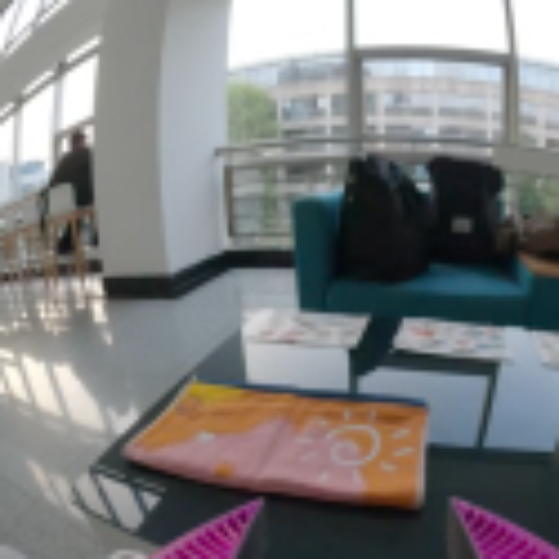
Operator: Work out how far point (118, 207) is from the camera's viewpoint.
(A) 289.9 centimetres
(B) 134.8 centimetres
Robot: (A) 289.9 centimetres
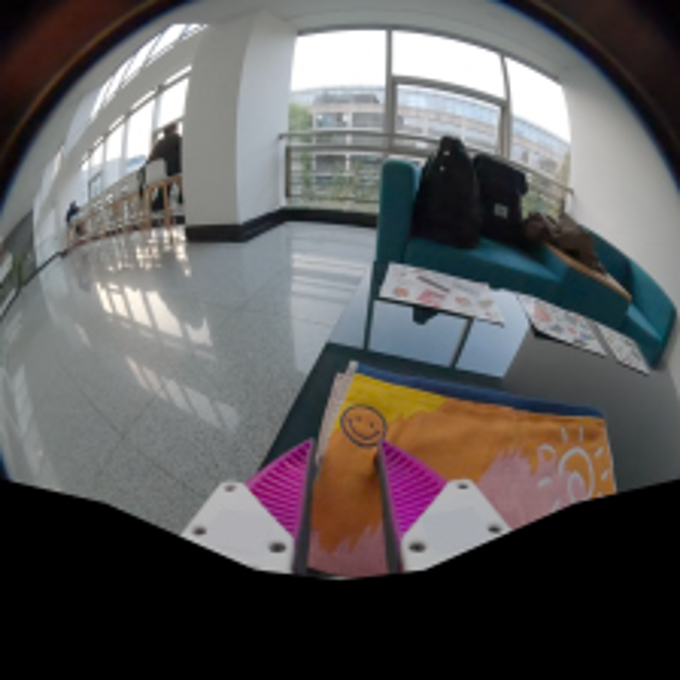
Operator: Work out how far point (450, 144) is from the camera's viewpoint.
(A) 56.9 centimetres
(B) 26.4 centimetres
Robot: (A) 56.9 centimetres
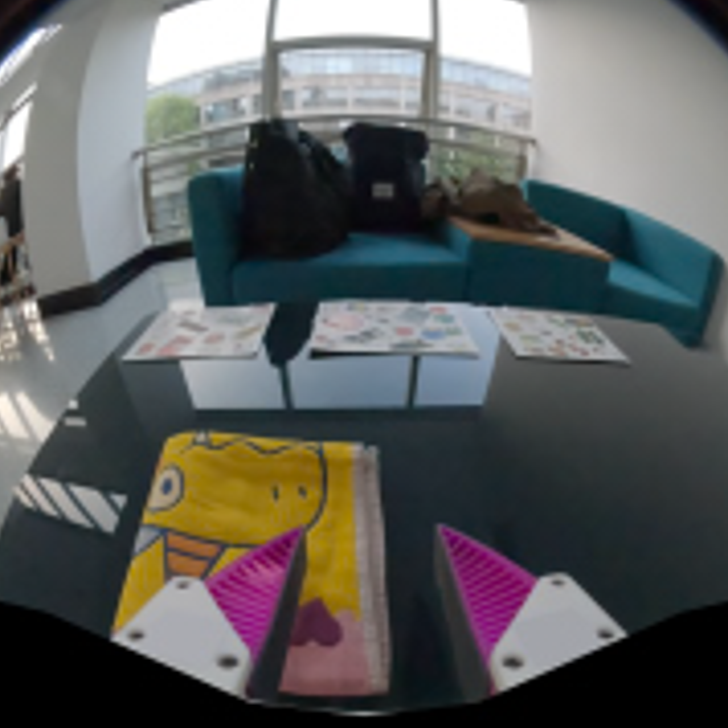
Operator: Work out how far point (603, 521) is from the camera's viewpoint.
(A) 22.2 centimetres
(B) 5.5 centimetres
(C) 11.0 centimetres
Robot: (A) 22.2 centimetres
